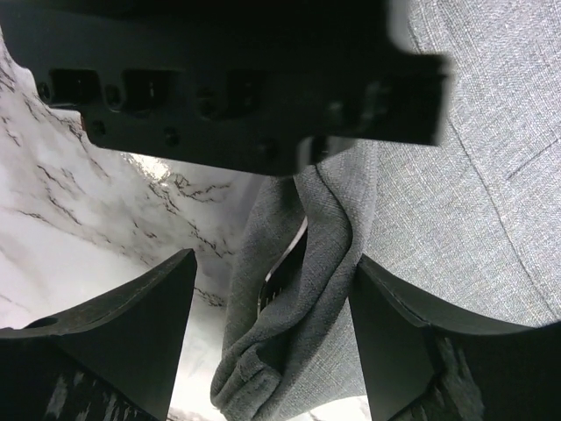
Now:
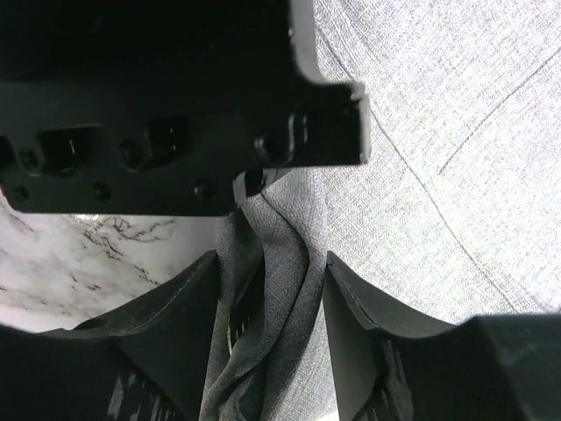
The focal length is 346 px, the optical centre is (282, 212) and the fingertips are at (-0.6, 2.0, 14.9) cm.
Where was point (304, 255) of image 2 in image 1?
[348, 237]
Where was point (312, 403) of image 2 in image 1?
[328, 382]
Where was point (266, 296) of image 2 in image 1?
[303, 271]
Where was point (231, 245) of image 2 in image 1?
[272, 214]
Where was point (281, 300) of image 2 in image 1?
[318, 277]
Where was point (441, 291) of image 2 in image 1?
[487, 304]
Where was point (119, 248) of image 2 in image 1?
[177, 203]
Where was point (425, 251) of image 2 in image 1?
[476, 258]
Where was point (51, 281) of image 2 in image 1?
[116, 223]
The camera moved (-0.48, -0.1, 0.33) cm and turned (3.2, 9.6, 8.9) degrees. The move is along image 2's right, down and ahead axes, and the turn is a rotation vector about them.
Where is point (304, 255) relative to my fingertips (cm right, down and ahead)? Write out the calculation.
Match in image 1: (348, 237)
Lens distortion: small, but the shift is too small to rely on once the turn is undone
Depth by eye ≈ 14.2 cm
Right of the camera = (x − centre x) × depth ÷ focal length = (304 − 282) × 14.2 ÷ 346 = 0.9 cm
Down from the camera = (y − centre y) × depth ÷ focal length = (255 − 212) × 14.2 ÷ 346 = 1.8 cm
Offset = (right, down, depth) − fingertips = (0.9, 1.8, 14.2) − (-0.6, 2.0, 14.9) = (1.5, -0.2, -0.7) cm
If I closed now, would that point be between the fingertips? yes
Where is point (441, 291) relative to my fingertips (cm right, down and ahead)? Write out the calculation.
Match in image 1: (487, 304)
Lens distortion: small, but the shift is too small to rely on once the turn is undone
Depth by eye ≈ 20.4 cm
Right of the camera = (x − centre x) × depth ÷ focal length = (441 − 282) × 20.4 ÷ 346 = 9.4 cm
Down from the camera = (y − centre y) × depth ÷ focal length = (291 − 212) × 20.4 ÷ 346 = 4.7 cm
Offset = (right, down, depth) − fingertips = (9.4, 4.7, 20.4) − (-0.6, 2.0, 14.9) = (10.0, 2.7, 5.5) cm
If I closed now, would that point be between the fingertips? no
